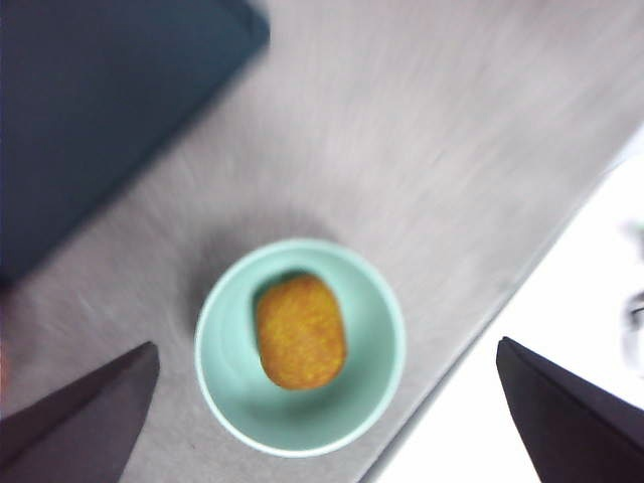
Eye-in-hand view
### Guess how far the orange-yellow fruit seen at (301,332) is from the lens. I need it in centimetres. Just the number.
28.2

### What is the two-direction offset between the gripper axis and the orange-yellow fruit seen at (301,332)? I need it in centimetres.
left 1.9, down 8.0

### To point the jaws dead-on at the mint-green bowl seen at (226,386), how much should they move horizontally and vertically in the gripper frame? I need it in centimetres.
left 6.4, down 11.2

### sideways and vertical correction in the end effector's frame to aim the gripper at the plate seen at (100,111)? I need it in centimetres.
left 16.2, up 4.4

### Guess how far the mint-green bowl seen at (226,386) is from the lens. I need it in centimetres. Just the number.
28.3

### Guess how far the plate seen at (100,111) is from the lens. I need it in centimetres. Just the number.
32.2

